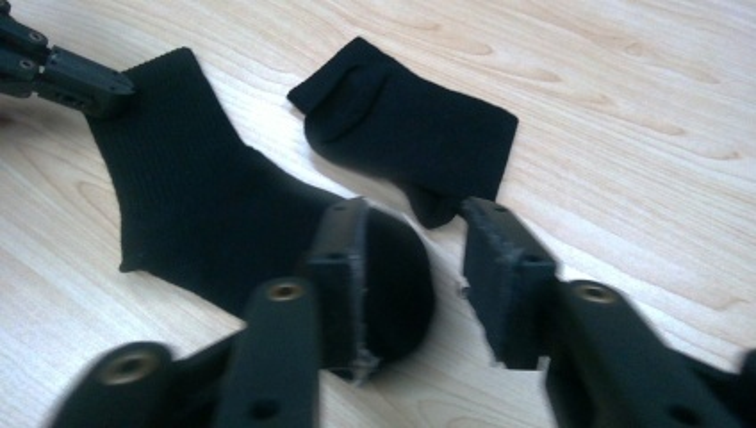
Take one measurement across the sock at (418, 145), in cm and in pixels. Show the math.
Real size ≈ 13.4 cm
Edges: (299, 86), (498, 185)
Size in pixels = √((498 - 299)² + (185 - 86)²) = 222 px
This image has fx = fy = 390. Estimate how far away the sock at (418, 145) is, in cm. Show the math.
Depth = focal length × real size / size in pixels = 390 × 13.4 / 222 = 23.5 cm
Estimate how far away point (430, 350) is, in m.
0.18
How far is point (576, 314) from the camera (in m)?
0.07
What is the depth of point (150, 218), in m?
0.20
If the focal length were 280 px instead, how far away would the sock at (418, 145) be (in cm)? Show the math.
Depth = focal length × real size / size in pixels = 280 × 13.4 / 222 = 16.9 cm
